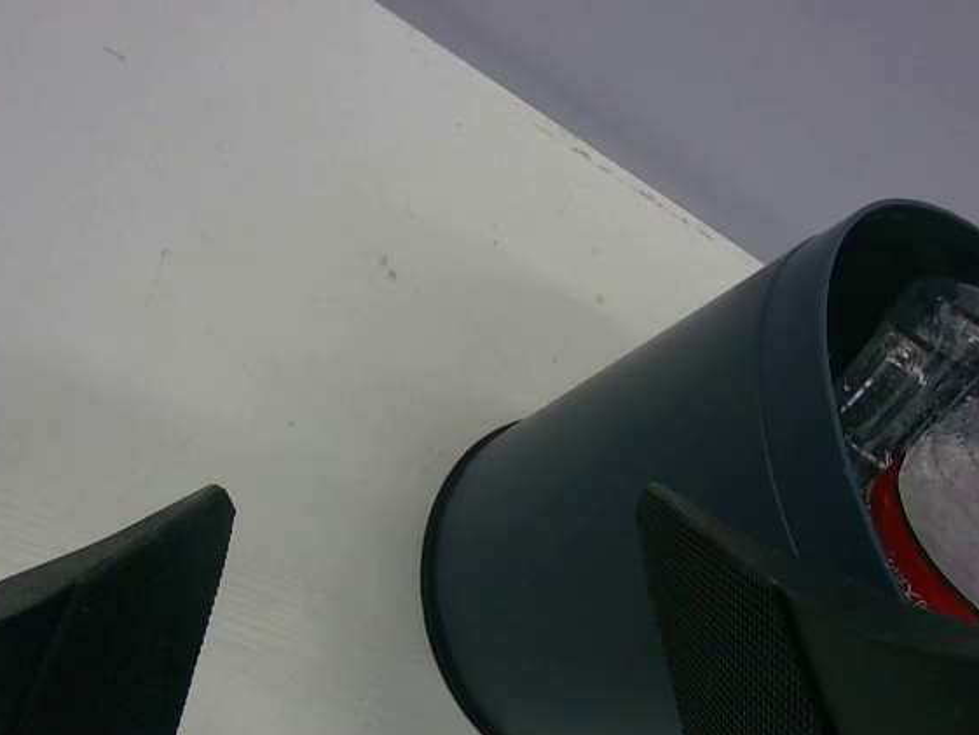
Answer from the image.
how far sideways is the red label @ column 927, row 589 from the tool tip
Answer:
129 mm right.
